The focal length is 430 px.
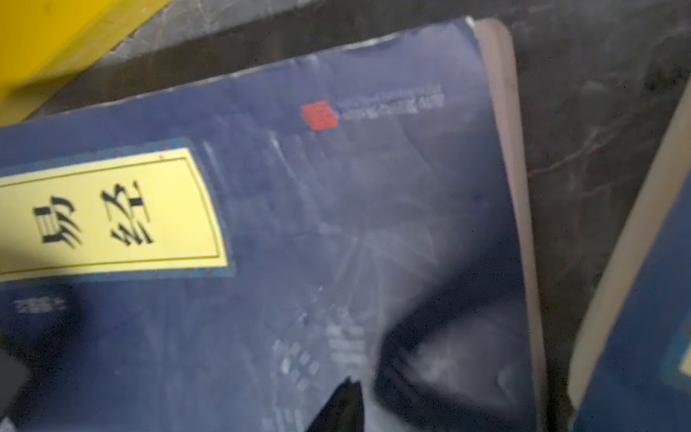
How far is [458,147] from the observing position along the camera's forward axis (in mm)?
77

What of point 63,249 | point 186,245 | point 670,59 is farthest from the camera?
point 63,249

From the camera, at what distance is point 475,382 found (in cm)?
9.1

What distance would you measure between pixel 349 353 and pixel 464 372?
1.07 inches

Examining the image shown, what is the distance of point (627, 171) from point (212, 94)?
91 millimetres

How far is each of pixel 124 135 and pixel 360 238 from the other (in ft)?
0.21

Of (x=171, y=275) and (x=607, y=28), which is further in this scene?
(x=171, y=275)

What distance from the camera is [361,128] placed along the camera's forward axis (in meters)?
0.09

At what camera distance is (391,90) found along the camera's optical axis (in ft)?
0.26

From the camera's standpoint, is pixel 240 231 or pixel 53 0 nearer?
pixel 240 231

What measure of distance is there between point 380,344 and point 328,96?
0.05m

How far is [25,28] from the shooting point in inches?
6.91

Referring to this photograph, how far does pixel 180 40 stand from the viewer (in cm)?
15.1

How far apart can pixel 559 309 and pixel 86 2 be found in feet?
0.54

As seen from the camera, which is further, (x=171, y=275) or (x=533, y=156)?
(x=171, y=275)

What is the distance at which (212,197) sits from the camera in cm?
11.3

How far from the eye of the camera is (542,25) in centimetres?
8.4

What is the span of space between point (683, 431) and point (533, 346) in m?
0.03

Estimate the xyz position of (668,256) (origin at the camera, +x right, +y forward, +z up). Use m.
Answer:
(0.048, 0.055, -0.006)

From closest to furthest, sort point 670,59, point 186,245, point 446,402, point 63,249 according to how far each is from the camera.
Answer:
point 670,59 → point 446,402 → point 186,245 → point 63,249

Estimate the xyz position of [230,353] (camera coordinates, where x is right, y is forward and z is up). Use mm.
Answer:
(-27, 126, -32)

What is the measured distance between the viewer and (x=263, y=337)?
0.12 m

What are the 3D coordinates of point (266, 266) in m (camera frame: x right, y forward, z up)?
(-0.017, 0.112, -0.010)
